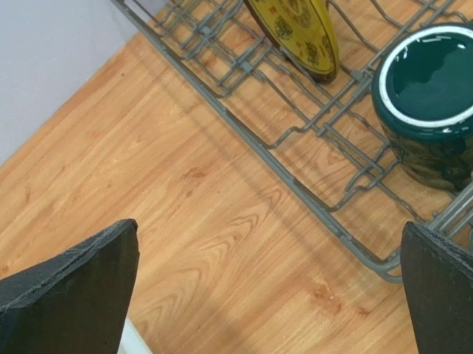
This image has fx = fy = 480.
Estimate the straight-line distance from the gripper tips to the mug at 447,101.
17.6cm
